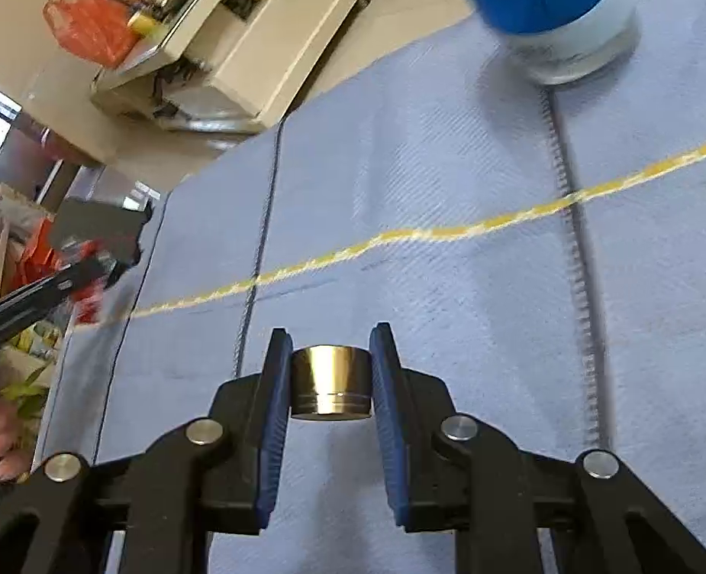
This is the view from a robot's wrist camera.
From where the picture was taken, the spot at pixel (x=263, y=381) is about 0.10 m away.
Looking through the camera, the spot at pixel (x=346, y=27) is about 1.31 m away.
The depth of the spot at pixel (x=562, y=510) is 0.07 m.
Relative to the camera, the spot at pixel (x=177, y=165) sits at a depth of 1.80 m.
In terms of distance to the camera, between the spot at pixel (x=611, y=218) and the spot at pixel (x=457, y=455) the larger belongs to the spot at pixel (x=611, y=218).
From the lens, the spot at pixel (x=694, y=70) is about 0.13 m away.
